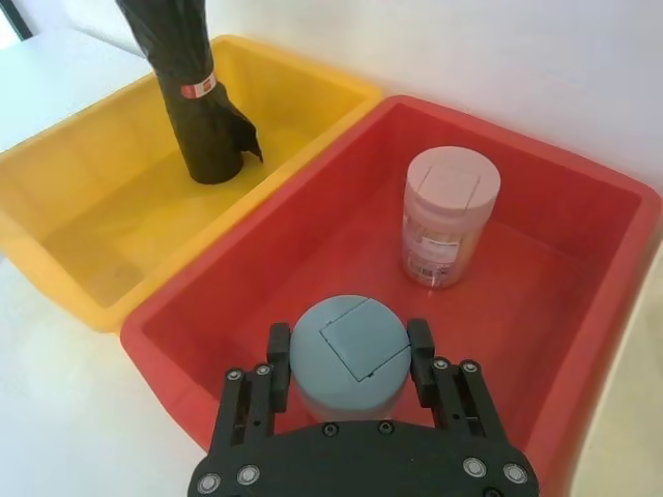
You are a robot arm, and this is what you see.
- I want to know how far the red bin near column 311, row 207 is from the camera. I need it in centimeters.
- 25.9 centimeters
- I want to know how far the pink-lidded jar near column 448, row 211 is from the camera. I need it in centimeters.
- 21.0 centimeters
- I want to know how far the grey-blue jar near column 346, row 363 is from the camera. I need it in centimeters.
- 15.7 centimeters
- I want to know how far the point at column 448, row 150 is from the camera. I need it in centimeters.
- 23.1 centimeters
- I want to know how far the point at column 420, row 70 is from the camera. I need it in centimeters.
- 29.6 centimeters
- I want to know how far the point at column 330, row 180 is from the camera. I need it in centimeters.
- 26.3 centimeters
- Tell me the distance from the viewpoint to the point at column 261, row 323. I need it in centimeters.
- 26.2 centimeters
